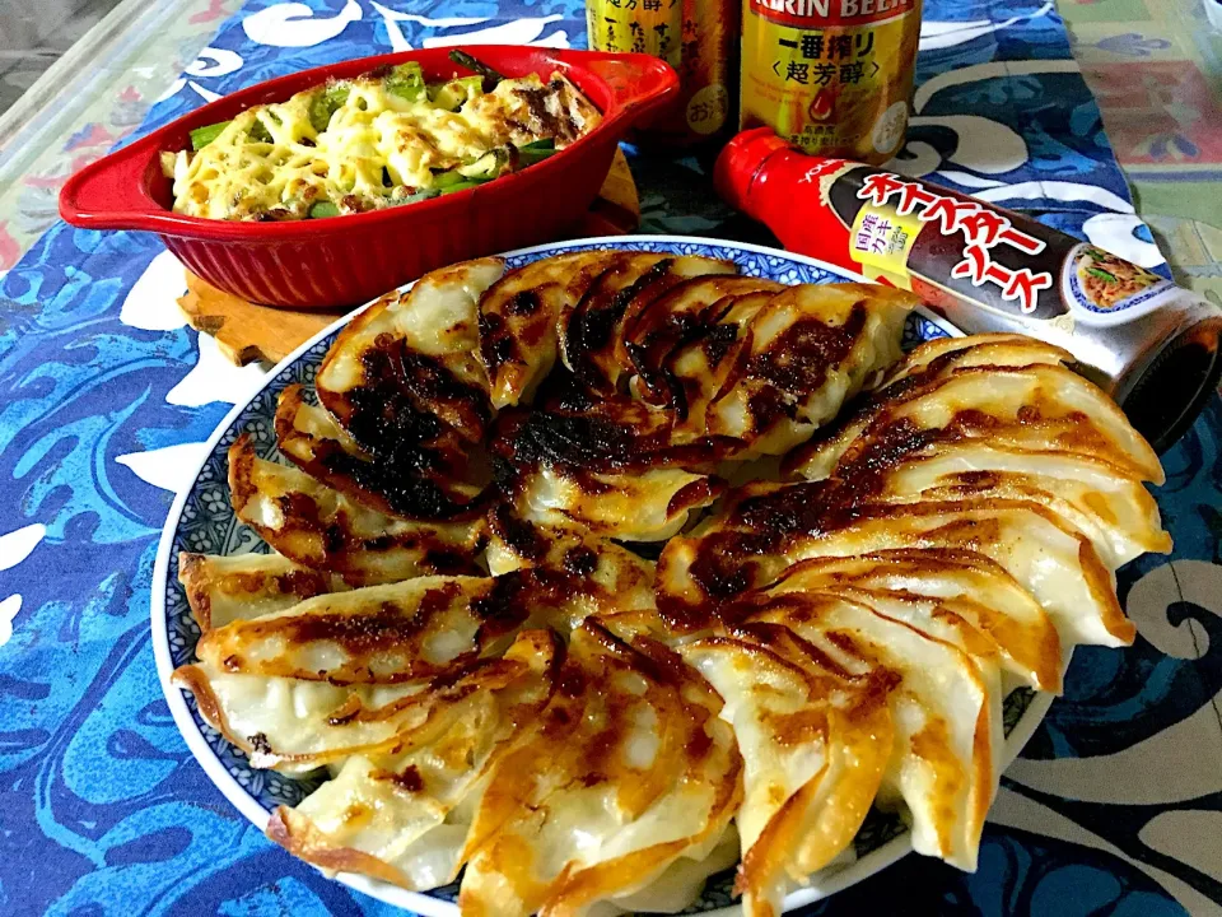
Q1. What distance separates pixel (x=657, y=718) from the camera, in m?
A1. 0.335 m or so.

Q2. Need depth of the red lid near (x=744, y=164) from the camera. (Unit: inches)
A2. About 19.6 in from the camera.

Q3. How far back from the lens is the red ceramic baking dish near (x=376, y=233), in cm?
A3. 45.3 cm.

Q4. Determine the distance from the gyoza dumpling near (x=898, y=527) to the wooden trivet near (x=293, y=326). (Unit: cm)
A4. Somewhere around 23.3 cm.

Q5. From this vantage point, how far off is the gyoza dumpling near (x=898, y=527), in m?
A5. 0.355 m.

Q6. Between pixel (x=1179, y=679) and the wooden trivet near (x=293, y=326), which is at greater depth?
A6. The wooden trivet near (x=293, y=326) is the more distant one.

